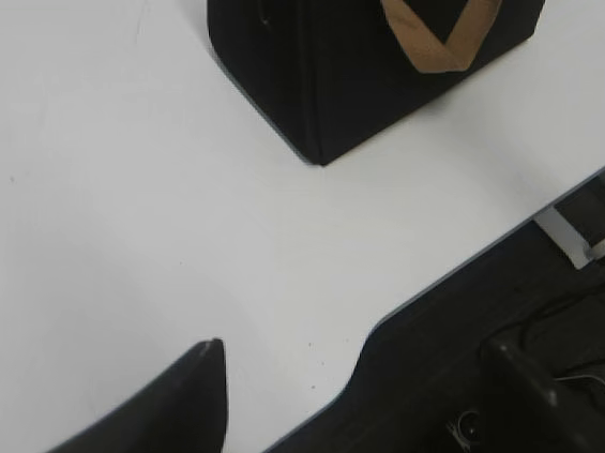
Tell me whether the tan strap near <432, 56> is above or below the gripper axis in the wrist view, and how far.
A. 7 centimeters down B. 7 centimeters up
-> B.
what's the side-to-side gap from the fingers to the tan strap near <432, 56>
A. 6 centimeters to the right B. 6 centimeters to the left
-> A.
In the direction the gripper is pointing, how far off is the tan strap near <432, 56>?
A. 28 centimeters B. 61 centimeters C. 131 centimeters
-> A.
